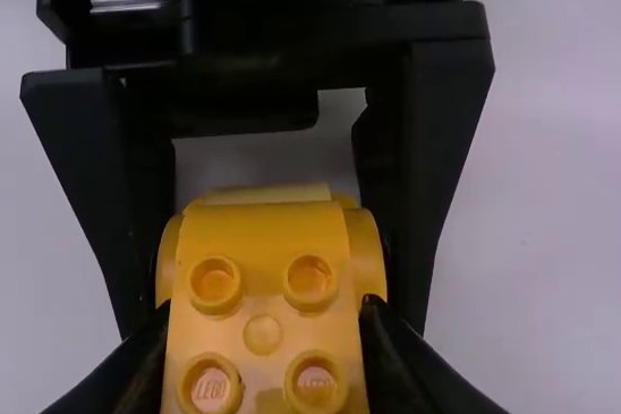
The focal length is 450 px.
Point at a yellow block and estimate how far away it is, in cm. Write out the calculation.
Position in the image: (265, 278)
Endpoints: (171, 307), (358, 307)
Apparent size = 358 − 171 = 187 px
Actual size ≈ 3.4 cm
Depth = focal length × actual size / apparent size = 450 × 3.4 / 187 = 8.2 cm
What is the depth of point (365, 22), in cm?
9.6
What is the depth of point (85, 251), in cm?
14.7
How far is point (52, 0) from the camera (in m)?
0.10
